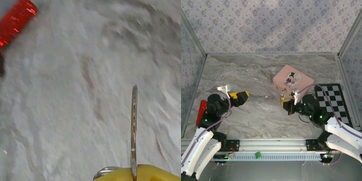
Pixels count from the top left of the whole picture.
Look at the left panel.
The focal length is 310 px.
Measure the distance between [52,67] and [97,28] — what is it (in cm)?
9.0

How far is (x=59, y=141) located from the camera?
15.20 inches

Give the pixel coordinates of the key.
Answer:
(134,128)

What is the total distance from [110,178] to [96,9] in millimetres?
434

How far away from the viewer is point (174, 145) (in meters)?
0.288

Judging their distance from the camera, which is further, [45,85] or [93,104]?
[45,85]

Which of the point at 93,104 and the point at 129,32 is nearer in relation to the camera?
the point at 93,104

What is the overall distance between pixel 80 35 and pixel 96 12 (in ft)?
0.151

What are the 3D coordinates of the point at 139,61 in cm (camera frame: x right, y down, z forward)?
(6.0, -3.5, 37.3)

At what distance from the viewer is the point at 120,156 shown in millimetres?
319

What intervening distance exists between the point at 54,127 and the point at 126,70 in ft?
0.382

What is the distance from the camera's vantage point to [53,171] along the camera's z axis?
36.5cm

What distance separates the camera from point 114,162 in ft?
1.052

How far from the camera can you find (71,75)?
44.0 centimetres

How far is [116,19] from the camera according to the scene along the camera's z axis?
0.446 metres

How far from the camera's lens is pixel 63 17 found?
1.774 feet

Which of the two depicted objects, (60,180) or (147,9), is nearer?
(60,180)

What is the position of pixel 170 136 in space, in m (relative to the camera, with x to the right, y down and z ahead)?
(0.077, 0.045, 0.295)
